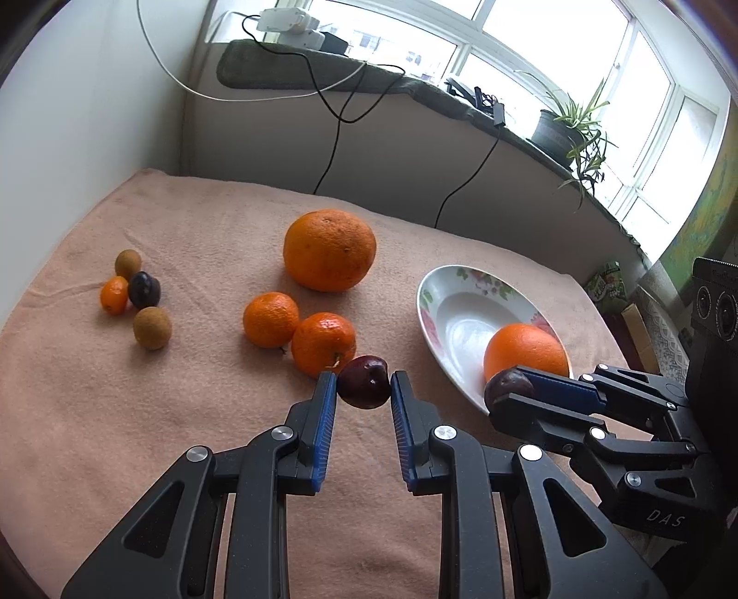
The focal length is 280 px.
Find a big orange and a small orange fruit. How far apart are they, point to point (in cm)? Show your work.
Big orange: at (329, 250), depth ≈ 19.8 cm
Small orange fruit: at (272, 314), depth ≈ 16.4 cm
Gap in the image plane ≈ 5.4 cm
Depth gap = 19.8 − 16.4 = 3.4 cm
Total distance = √(gap in the image plane² + depth gap²) = √(5.4² + 3.4²) = 6.4 cm
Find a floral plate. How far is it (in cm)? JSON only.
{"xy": [465, 304], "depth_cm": 26.3}
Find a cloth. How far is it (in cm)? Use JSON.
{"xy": [211, 233], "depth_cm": 22.9}
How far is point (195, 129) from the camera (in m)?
0.346
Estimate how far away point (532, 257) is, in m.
0.633
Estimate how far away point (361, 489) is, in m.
0.132
